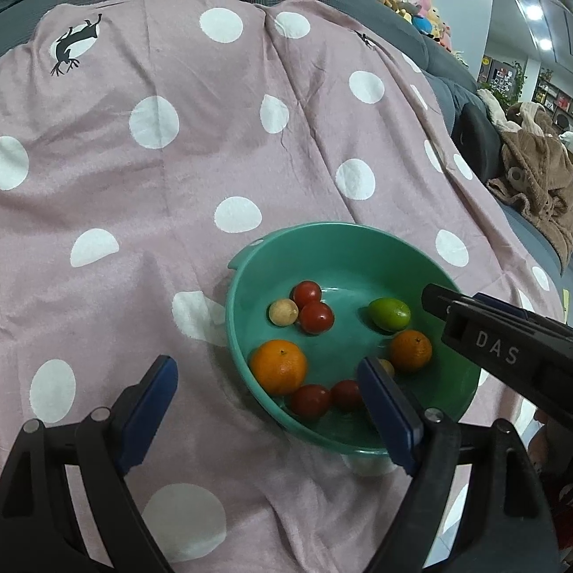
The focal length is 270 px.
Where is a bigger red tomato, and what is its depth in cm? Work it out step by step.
Position in the image: (317, 319)
Edges: (301, 327), (330, 308)
Span in pixels = √((330 − 301)² + (327 − 308)²) = 35 px
Real span ≈ 3.2 cm
Depth = focal length × real span ÷ span in pixels = 270 × 3.2 ÷ 35 = 24.7 cm
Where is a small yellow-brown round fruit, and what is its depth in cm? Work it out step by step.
Position in the image: (283, 313)
Edges: (268, 314), (298, 310)
Span in pixels = √((298 − 268)² + (314 − 310)²) = 30 px
Real span ≈ 2.7 cm
Depth = focal length × real span ÷ span in pixels = 270 × 2.7 ÷ 30 = 24.3 cm
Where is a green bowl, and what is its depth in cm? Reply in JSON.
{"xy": [359, 265], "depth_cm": 27.1}
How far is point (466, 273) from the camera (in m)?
0.335
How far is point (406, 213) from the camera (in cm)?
37.7
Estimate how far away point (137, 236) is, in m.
0.317
